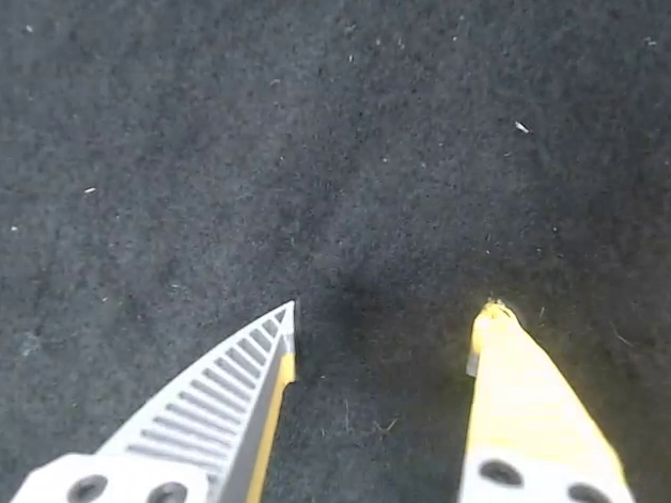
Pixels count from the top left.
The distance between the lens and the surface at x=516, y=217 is 13.7cm.
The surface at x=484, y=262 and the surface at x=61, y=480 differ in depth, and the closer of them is the surface at x=61, y=480.
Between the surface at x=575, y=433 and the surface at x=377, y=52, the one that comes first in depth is the surface at x=575, y=433.
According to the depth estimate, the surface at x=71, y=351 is 14.0cm from the camera.
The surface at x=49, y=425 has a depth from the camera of 14.3cm.
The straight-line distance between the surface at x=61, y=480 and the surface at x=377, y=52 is 11.8cm.
